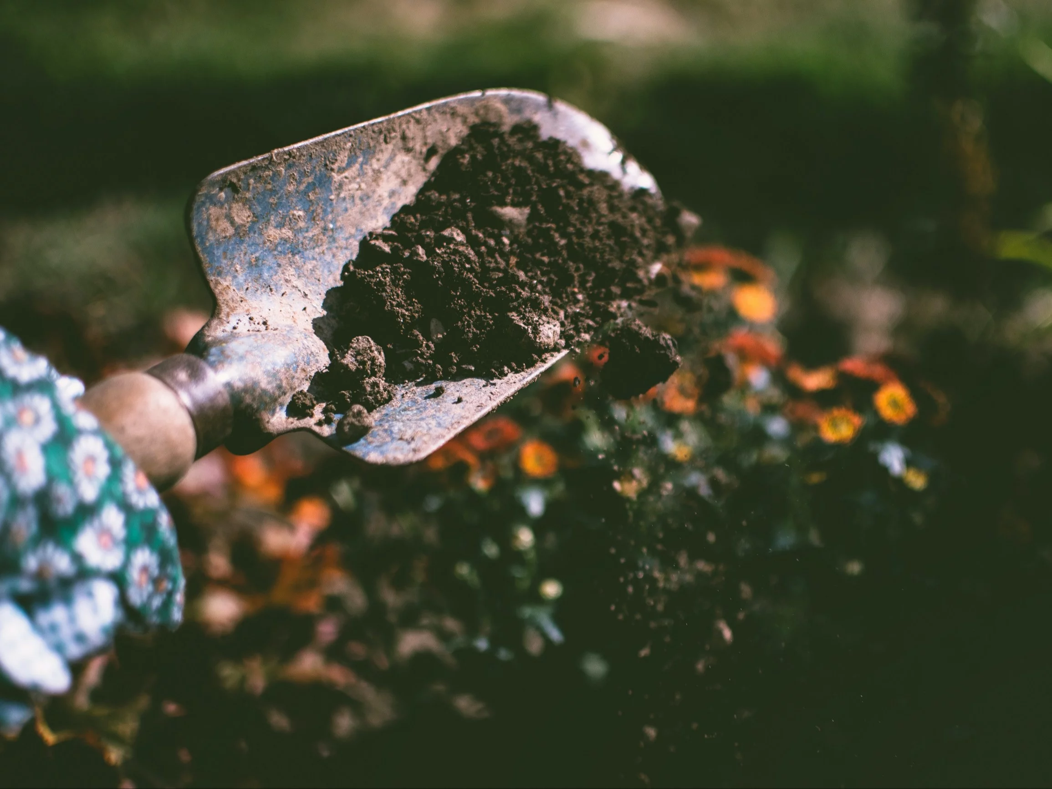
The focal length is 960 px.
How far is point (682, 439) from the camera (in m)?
0.302
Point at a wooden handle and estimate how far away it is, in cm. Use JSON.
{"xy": [146, 424], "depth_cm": 21.7}
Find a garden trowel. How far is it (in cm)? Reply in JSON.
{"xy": [293, 275], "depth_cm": 29.2}
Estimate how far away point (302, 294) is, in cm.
29.2
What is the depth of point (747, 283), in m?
0.353
